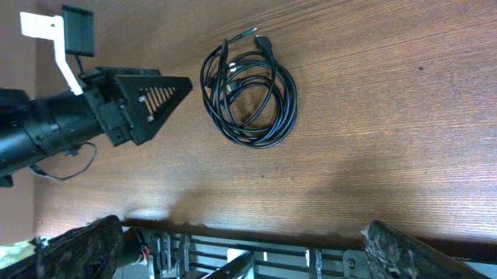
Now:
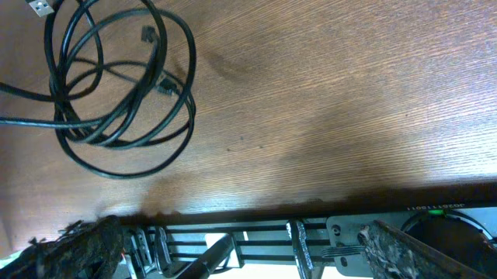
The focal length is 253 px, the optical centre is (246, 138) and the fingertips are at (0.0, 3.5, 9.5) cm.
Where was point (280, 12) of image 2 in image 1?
[327, 71]
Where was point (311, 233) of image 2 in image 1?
[327, 263]
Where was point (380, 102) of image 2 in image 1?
[403, 158]
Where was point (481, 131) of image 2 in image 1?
[491, 197]
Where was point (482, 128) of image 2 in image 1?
[492, 194]
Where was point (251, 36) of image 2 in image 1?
[300, 85]
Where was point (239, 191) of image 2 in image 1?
[265, 215]
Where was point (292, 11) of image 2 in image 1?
[337, 72]
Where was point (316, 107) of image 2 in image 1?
[347, 153]
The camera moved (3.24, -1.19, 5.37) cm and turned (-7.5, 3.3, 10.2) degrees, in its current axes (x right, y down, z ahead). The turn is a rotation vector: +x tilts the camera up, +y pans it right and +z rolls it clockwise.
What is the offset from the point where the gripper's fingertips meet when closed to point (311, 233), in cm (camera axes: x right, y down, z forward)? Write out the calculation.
Same point in image 1: (327, 263)
Lens distortion: small
Without the rotation = (327, 263) rotated by (7.5, -3.3, -10.2) degrees = (324, 209)
Shift in y = 209 - 233 = -24 px
Pixels from centre = 209 - 138 = 71 px
Depth = (focal length × move down - pixels from centre × move ahead) / shift = (253 × (-1.19) - 71 × 5.37) / (-24) = (-301.07 - 381.27) / (-24) = -682.34 / (-24) = 28.4 cm
Right of the camera = (x - centre x) × depth / focal length = (311 - 246) × 28.4 / 253 = 7.3 cm
Down from the camera = (y - centre y) × depth / focal length = (233 - 138) × 28.4 / 253 = 10.7 cm
Offset = (right, down, depth) - fingertips = (7.3, 10.7, 28.4) - (0.0, 3.5, 9.5) = (7.3, 7.2, 18.9) cm
Between the fingers? no
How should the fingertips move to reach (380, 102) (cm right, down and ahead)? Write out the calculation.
Same point in image 1: (403, 158)
Lens distortion: small
Without the rotation = (403, 158) rotated by (7.5, -3.3, -10.2) degrees = (382, 99)
Shift in y = 99 - 102 = -3 px, too small to triangulate
Estimated depth ≈ 25.6 cm
Right of the camera ≈ 13.7 cm
Down from the camera ≈ -3.7 cm
Offset = (right, down, depth) - fingertips = (13.7, -3.7, 25.6) - (0.0, 3.5, 9.5) = (13.7, -7.2, 16.1) cm
Between the fingers? no
